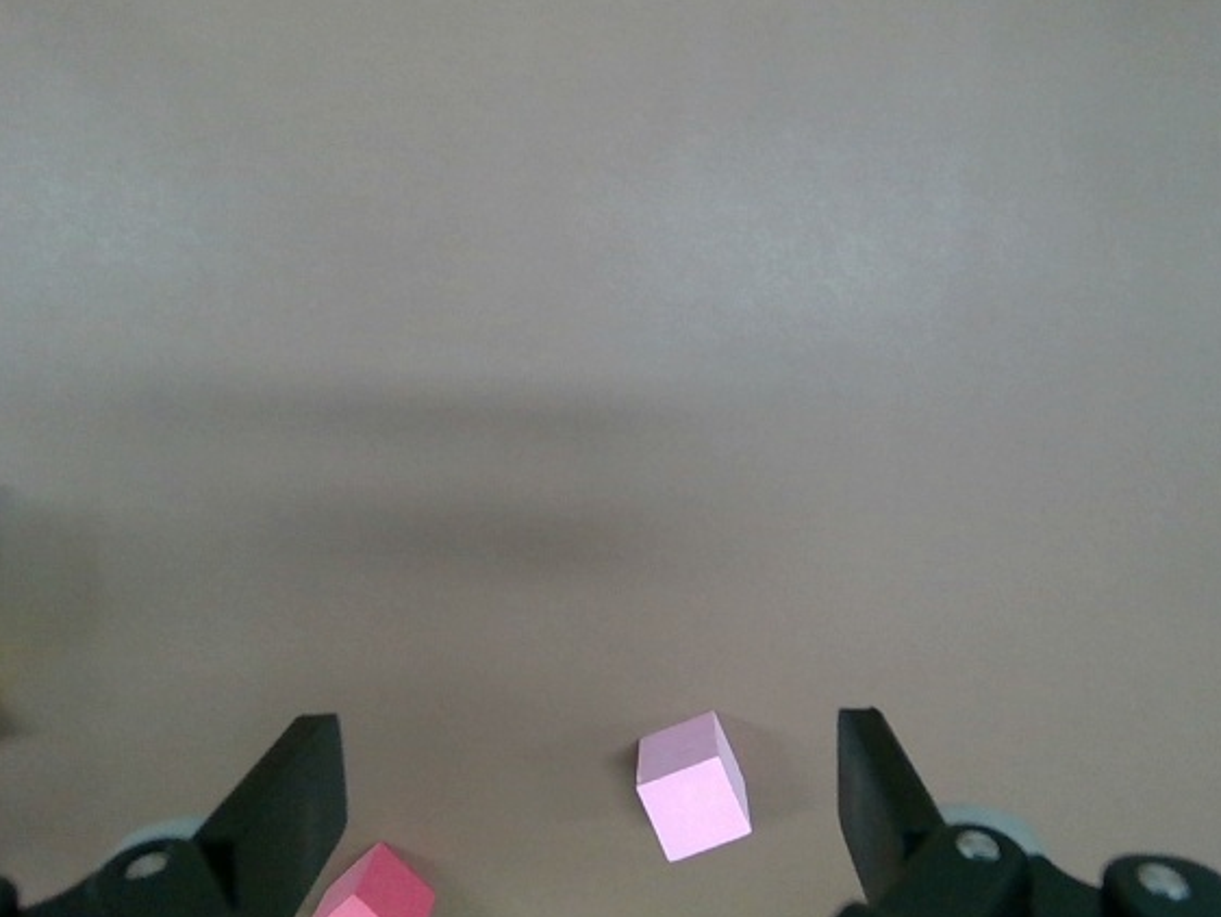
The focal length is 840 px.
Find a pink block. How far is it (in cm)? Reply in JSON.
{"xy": [694, 798], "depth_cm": 55.3}
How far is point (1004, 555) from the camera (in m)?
0.595
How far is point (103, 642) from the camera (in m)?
0.615
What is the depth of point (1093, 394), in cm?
58.0
